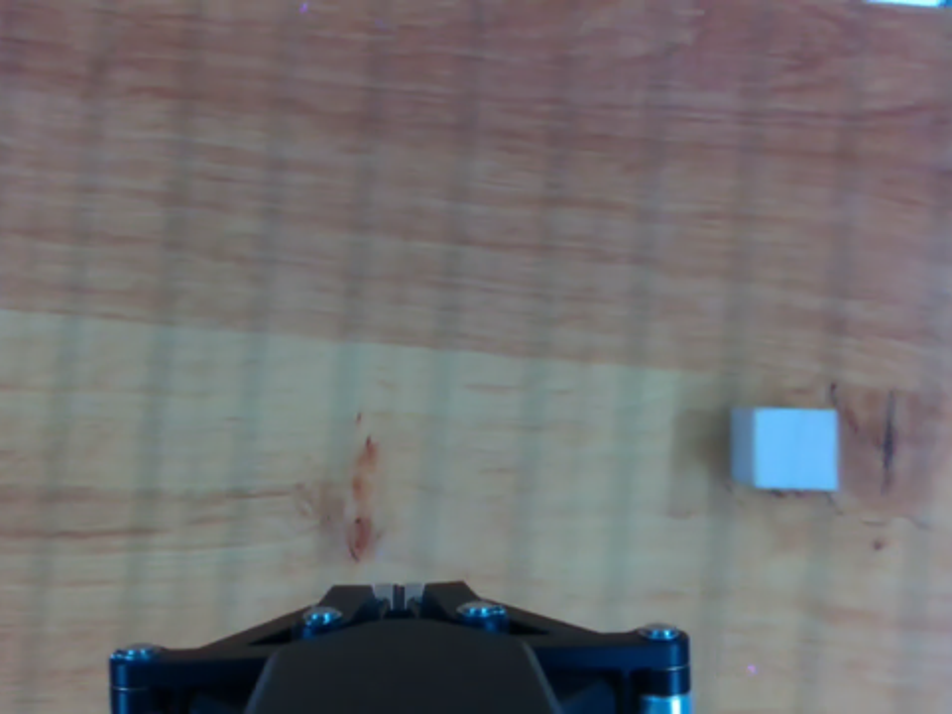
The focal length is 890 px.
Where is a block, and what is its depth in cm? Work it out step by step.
Position in the image: (784, 449)
Edge pixels: (785, 409), (785, 488)
Apparent size = 488 - 409 = 79 px
True size ≈ 3.0 cm
Depth = focal length * true size / apparent size = 890 * 3.0 / 79 = 33.8 cm
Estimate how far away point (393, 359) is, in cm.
38.0
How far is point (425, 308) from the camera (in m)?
0.380
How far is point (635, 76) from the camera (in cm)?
38.1
